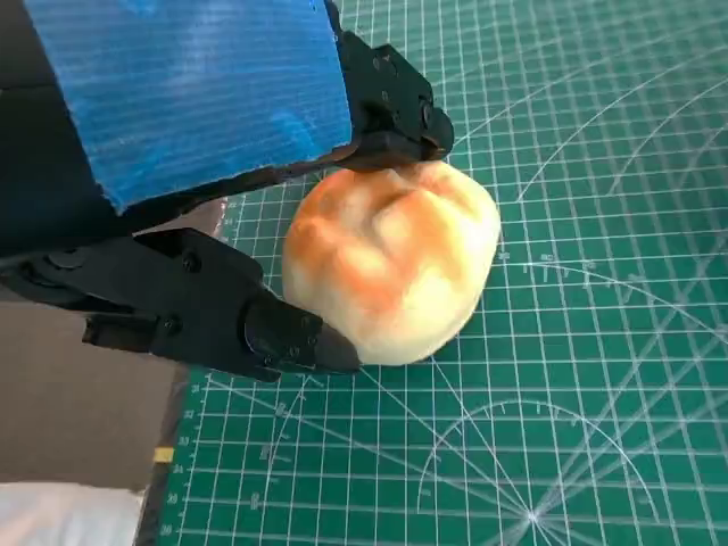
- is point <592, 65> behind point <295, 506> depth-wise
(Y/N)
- Y
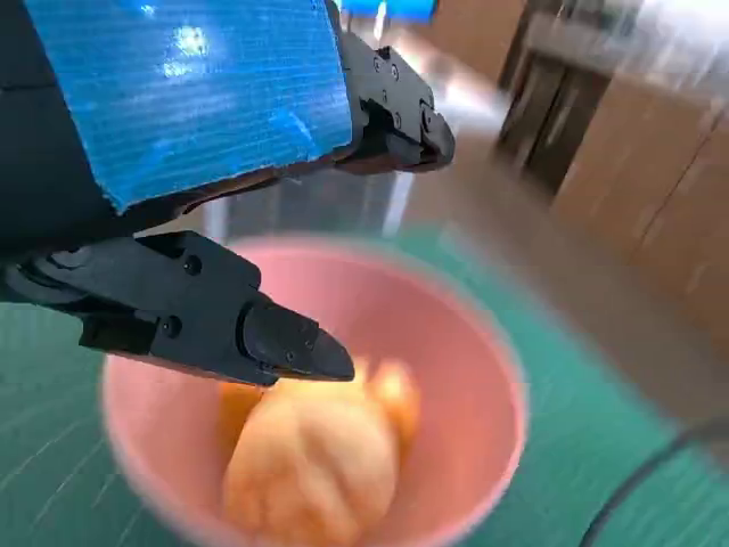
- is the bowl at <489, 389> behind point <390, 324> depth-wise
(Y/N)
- N
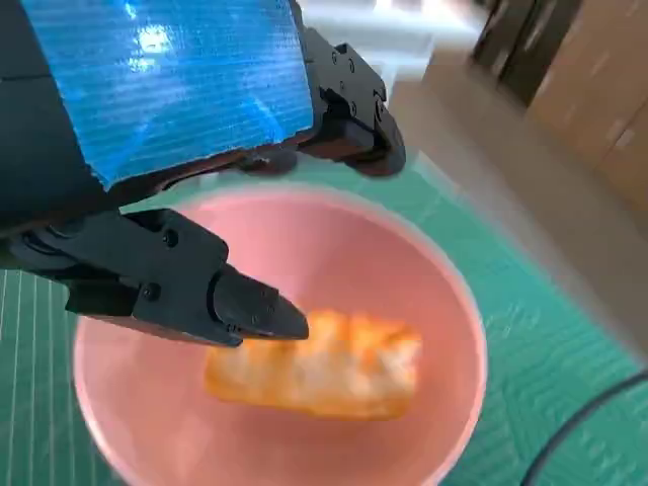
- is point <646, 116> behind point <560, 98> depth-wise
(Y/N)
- N
